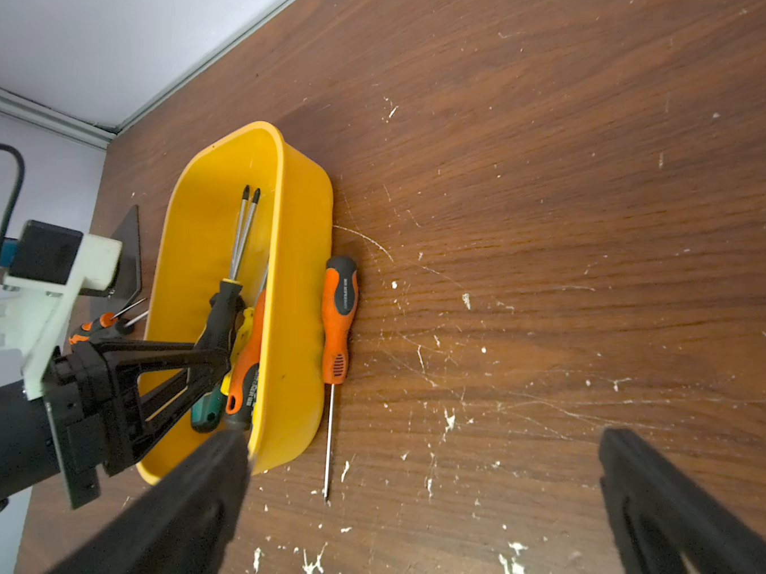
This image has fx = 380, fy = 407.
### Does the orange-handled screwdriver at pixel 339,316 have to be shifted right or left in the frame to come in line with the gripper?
Right.

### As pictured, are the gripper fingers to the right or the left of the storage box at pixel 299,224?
Right.

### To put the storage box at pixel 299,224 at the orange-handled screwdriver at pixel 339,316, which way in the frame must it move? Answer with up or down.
Down.

